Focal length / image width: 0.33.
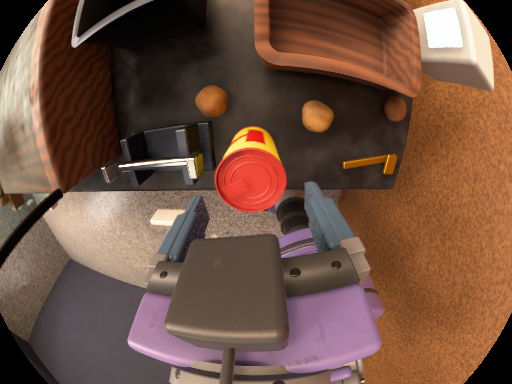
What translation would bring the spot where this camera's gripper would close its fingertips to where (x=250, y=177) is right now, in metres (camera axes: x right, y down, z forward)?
(-0.004, -0.022, 0.001)

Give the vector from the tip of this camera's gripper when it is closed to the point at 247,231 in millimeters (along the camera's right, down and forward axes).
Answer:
(-81, 376, 1473)

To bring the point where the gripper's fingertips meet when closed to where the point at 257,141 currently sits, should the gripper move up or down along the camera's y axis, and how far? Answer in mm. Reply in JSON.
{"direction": "up", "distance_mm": 60}

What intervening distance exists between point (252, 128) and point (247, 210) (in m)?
0.12

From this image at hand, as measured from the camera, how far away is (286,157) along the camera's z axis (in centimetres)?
27.4

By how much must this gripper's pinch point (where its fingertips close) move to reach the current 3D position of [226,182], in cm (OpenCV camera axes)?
(-2.7, -1.8, 0.4)

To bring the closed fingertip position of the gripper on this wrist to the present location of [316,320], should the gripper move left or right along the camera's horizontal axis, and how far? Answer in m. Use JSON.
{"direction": "right", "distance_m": 0.022}

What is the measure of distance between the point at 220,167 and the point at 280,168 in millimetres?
55

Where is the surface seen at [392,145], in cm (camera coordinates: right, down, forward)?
(27.0, -9.2, 25.2)

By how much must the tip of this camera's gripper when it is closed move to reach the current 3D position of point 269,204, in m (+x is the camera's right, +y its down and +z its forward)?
(0.015, 0.004, 0.015)

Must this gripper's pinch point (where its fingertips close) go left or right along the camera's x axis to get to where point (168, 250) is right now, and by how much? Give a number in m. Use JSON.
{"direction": "left", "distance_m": 0.054}

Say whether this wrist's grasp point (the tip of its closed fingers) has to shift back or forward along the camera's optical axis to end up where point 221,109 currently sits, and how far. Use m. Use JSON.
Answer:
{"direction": "forward", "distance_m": 0.052}

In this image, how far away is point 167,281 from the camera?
0.209 ft

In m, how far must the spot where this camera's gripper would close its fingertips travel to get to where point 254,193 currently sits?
0.01

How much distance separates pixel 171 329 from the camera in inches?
1.12

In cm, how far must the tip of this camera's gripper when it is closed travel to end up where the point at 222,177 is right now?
3.8

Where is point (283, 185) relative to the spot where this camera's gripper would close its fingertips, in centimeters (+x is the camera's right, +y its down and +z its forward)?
(2.8, -1.5, 0.4)

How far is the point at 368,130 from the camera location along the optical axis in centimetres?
24.3

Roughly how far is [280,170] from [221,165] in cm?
5.4

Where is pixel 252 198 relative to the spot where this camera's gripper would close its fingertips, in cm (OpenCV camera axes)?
(-0.2, -0.2, 1.2)
